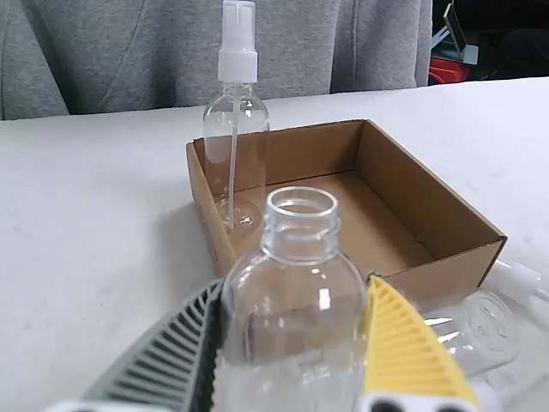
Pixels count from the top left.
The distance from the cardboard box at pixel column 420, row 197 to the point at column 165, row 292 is 7.6 inches.
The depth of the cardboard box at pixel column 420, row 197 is 11.4 inches.
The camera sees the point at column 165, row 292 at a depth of 9.9 inches.
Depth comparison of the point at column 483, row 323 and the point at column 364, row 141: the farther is the point at column 364, row 141.
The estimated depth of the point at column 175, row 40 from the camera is 17.4 inches.
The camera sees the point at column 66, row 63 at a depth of 17.6 inches.
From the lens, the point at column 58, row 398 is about 7.9 inches away.
